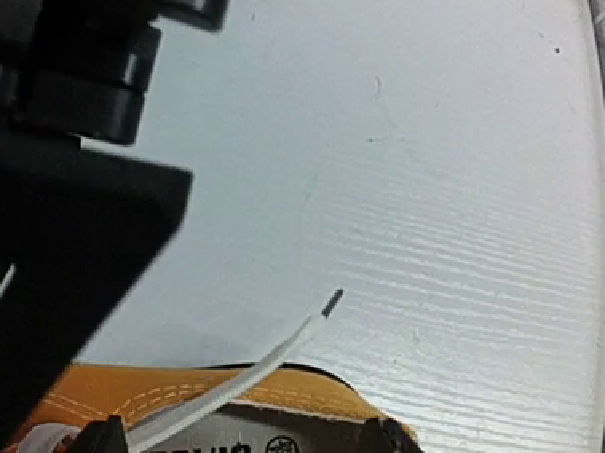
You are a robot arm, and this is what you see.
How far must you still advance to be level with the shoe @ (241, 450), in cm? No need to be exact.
Close to 5 cm.
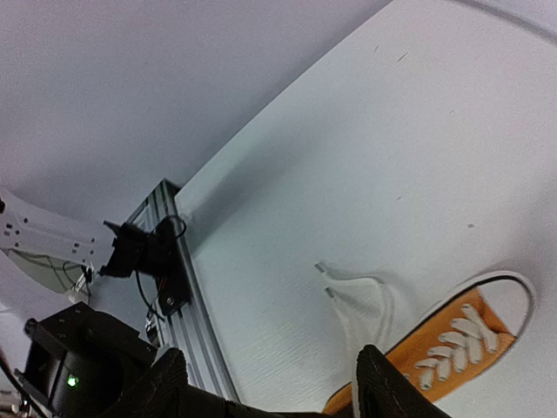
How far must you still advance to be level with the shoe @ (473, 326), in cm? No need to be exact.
Close to 8 cm.
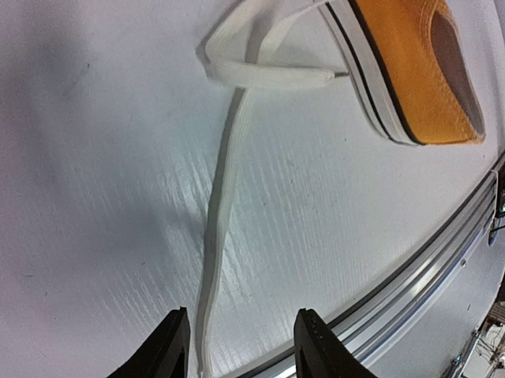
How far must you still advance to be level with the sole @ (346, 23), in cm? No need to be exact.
Close to 10 cm.
